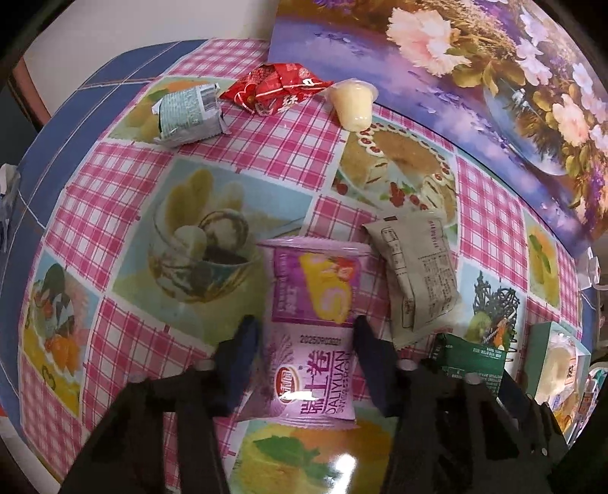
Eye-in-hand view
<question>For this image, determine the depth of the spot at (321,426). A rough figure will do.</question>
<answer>4 in.</answer>
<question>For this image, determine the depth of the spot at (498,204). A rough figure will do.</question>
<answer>7 in.</answer>
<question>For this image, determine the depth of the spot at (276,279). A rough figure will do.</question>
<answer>4 in.</answer>
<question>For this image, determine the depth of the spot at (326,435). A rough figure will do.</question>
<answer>5 in.</answer>
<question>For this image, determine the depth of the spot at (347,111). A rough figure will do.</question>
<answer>6 in.</answer>
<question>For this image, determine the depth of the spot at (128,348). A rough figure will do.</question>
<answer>5 in.</answer>
